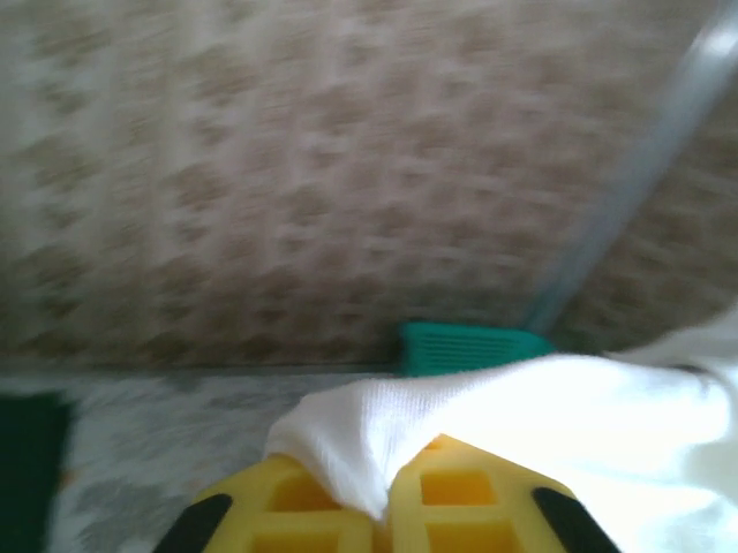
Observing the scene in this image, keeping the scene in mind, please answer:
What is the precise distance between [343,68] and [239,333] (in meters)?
0.423

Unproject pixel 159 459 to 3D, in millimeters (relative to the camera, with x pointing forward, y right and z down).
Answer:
(559, -268, 228)

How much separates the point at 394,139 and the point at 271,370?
0.420 metres

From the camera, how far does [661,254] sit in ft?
2.497

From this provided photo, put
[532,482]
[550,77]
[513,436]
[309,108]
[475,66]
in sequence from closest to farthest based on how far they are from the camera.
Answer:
[532,482] → [513,436] → [309,108] → [475,66] → [550,77]

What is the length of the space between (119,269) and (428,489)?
0.604 m

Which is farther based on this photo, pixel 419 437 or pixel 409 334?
pixel 409 334

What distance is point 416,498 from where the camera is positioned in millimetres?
62

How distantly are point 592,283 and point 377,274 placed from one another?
438mm

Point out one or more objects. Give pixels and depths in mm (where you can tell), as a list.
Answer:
- dark green t-shirt (25, 462): 479 mm
- teal mesh basket (473, 347)

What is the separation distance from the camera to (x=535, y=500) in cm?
6.1

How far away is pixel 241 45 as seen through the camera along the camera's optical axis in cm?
47.0

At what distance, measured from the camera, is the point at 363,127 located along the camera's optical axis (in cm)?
57.8

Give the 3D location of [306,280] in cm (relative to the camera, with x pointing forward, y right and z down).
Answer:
(69.8, -10.4, 0.5)

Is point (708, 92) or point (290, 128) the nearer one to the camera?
point (290, 128)

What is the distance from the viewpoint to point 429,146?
631 millimetres

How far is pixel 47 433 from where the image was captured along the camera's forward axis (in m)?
0.510

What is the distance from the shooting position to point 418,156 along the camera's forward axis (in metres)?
0.634
